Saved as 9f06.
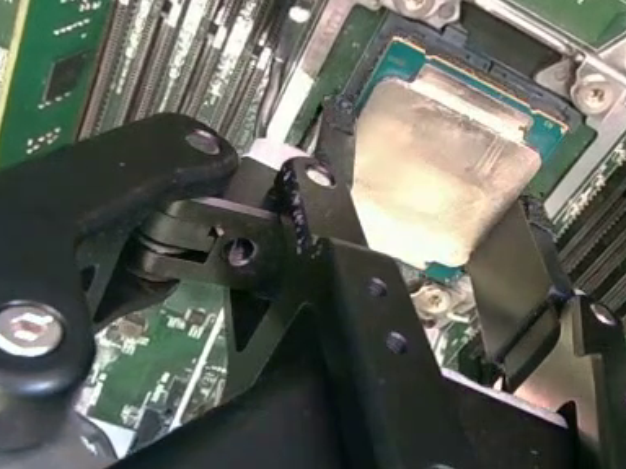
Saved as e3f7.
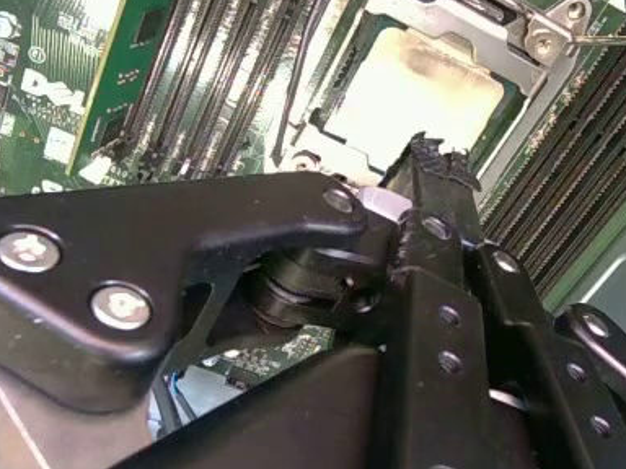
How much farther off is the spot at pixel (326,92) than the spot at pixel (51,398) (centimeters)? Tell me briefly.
Around 12.9 centimeters deeper.
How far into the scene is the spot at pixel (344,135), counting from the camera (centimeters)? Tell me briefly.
Depth: 20.4 centimeters.
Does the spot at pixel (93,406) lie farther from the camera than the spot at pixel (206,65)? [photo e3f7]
No
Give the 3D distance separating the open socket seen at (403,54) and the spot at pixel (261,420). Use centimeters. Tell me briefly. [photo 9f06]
~9.0 centimeters
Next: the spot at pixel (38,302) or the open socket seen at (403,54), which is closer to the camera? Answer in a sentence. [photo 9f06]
The spot at pixel (38,302) is closer to the camera.
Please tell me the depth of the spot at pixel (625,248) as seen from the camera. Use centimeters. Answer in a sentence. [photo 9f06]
Its depth is about 16.6 centimeters.
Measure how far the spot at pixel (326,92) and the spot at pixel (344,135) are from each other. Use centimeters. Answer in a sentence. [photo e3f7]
I get 1.5 centimeters.
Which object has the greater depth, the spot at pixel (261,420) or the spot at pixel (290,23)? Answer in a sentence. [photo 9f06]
The spot at pixel (290,23) is farther.
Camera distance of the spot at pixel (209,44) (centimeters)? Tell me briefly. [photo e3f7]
About 19.6 centimeters from the camera.
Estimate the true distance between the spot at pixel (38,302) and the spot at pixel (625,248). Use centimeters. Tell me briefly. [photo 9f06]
~14.9 centimeters
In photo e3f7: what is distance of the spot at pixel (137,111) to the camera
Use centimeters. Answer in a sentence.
The depth is 20.7 centimeters.
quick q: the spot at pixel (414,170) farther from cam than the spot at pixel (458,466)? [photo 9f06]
Yes
